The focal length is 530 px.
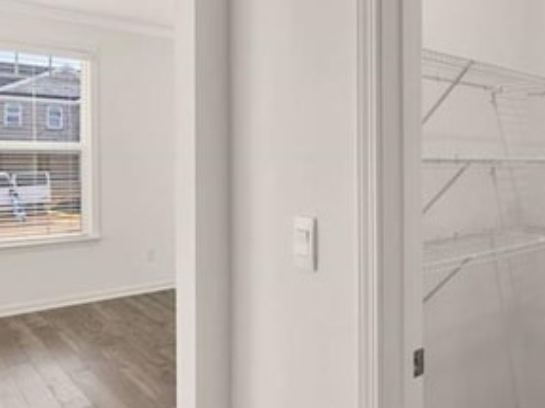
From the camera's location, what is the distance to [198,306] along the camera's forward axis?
56.4 inches

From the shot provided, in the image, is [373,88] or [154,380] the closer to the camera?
[373,88]

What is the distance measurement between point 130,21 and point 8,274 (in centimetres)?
246

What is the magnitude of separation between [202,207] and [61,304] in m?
4.15

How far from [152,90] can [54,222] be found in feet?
4.98

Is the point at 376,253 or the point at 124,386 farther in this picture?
the point at 124,386

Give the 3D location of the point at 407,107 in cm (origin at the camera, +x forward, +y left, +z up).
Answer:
(104, -28, 20)

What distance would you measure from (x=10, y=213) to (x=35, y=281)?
622 millimetres

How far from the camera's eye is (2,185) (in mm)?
4951

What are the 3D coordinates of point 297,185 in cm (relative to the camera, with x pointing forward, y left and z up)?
(123, -6, 5)

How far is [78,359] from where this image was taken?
3833 mm

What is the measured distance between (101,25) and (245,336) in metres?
4.41

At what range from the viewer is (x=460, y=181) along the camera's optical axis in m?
2.19

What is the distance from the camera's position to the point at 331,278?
3.80 ft

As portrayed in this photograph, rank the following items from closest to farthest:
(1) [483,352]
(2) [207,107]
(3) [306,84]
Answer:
(3) [306,84] < (2) [207,107] < (1) [483,352]

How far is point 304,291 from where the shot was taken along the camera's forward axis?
1242 mm

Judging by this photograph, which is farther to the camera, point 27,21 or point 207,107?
point 27,21

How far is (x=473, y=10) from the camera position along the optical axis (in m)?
2.17

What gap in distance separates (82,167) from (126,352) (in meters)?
2.03

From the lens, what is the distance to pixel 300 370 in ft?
4.16

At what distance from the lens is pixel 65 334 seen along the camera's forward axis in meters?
4.36

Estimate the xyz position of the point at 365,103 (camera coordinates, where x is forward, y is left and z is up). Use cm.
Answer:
(102, -19, 20)

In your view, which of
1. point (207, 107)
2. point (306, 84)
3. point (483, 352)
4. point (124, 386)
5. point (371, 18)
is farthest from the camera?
point (124, 386)
